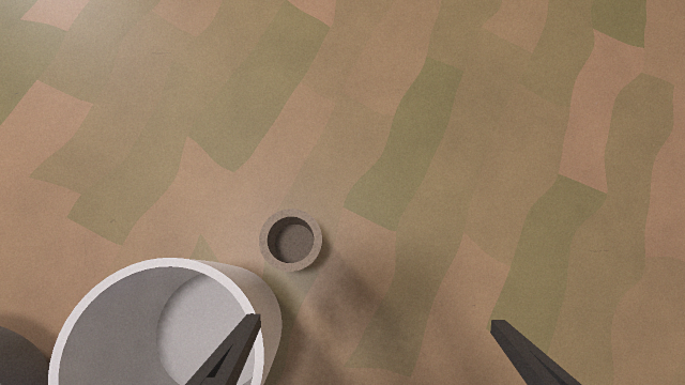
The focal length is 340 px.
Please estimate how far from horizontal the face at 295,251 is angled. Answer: 0 deg.
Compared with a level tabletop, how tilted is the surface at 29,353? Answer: 72 deg.
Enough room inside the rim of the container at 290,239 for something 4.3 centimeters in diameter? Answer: No.
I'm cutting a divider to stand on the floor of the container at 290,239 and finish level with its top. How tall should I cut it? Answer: 3.2 centimeters.
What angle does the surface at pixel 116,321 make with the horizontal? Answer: 89 deg.
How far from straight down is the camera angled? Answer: 13 deg.
